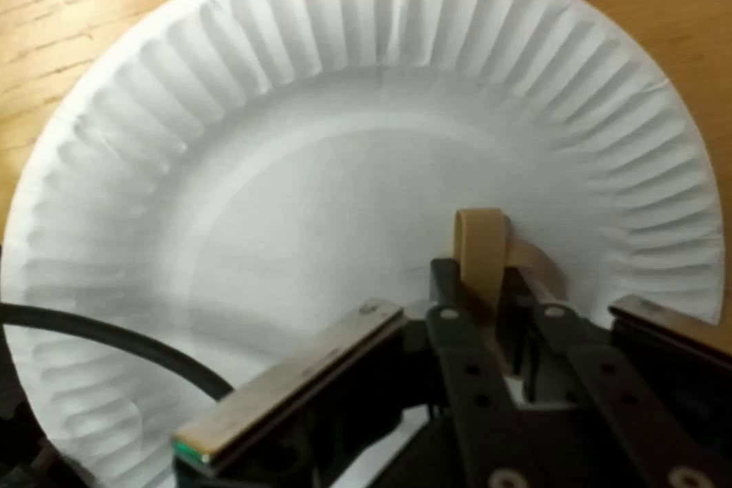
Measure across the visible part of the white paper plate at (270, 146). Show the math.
Actual span ≈ 20.6 cm
Opposite edges: (17, 188), (715, 188)
Span in the image = 715 - 17 = 698 px
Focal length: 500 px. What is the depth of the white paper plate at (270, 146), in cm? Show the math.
Distance from the camera = focal length × actual span / span in the image = 500 × 20.6 / 698 = 14.8 cm
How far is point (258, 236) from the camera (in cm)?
15.7
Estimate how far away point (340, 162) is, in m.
0.15
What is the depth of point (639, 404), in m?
0.09
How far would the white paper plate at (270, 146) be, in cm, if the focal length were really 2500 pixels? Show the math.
Distance from the camera = focal length × actual span / span in the image = 2500 × 20.6 / 698 = 73.8 cm
